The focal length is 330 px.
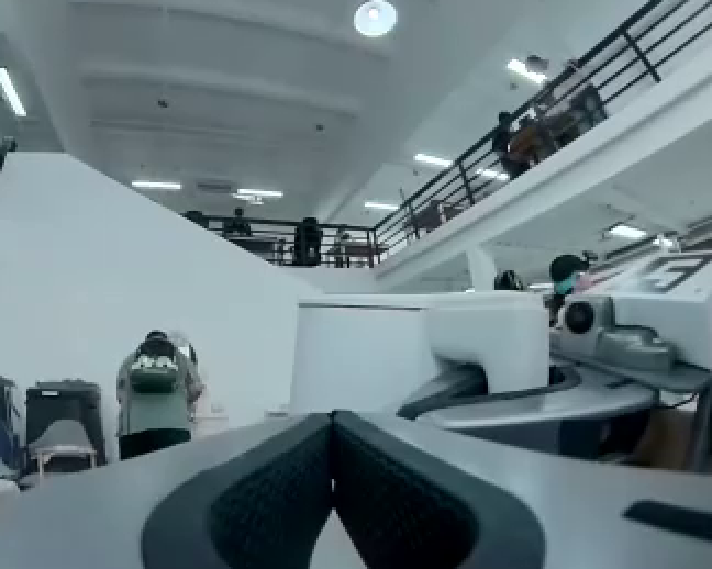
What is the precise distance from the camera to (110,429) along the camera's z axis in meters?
2.289

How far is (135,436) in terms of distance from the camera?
173.0 centimetres

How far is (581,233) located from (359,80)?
392.2 cm

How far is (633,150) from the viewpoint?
8.040 ft

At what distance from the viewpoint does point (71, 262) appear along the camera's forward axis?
247.9 centimetres

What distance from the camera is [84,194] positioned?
8.793 ft

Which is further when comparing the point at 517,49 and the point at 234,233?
the point at 234,233

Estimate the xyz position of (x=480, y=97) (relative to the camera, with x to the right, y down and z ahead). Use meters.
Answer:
(2.084, -3.043, 4.839)

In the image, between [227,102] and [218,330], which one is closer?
[218,330]

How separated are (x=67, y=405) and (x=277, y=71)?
15.776 ft

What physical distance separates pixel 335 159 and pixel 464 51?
304.2 cm

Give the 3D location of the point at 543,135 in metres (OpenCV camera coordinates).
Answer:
(2.256, -1.740, 3.456)

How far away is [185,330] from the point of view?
112.96 inches

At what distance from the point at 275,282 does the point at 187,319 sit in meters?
1.010

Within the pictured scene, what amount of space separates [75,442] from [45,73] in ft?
14.185

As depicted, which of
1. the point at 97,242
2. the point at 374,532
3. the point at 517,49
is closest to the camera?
the point at 374,532

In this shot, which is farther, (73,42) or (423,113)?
(423,113)

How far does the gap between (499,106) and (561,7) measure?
2.031m

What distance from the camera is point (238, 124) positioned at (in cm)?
500.3

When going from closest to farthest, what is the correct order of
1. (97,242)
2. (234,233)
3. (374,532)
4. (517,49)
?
(374,532) < (97,242) < (517,49) < (234,233)

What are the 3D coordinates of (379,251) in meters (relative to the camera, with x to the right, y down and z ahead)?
(0.434, -0.613, 6.140)

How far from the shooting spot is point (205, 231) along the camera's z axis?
324.0cm

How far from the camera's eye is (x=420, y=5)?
11.469 feet
